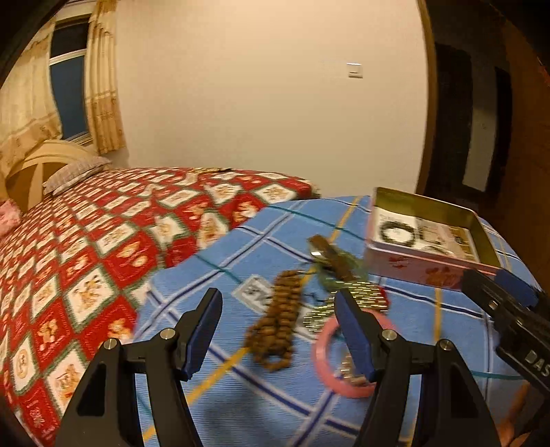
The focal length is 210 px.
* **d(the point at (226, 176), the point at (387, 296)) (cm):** 47.6
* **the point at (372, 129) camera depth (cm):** 103.2
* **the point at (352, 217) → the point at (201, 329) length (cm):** 28.3
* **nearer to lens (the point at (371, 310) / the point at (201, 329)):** point at (201, 329)
